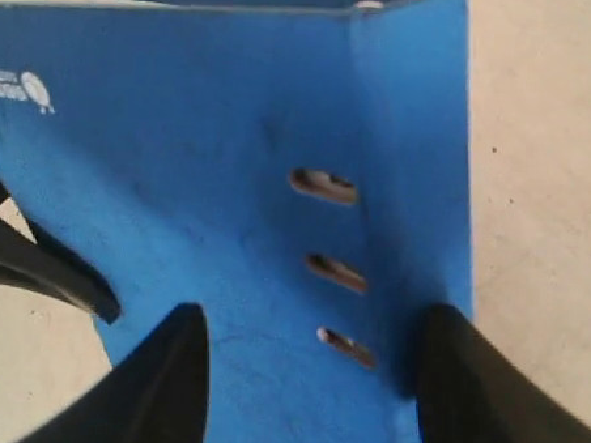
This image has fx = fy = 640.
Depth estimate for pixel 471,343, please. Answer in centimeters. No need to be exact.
10
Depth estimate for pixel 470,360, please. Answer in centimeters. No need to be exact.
9
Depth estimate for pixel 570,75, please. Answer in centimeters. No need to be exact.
19
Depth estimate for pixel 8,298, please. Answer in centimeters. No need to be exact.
40
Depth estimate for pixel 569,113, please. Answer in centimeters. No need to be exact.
18
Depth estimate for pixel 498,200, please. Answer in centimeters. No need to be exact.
20
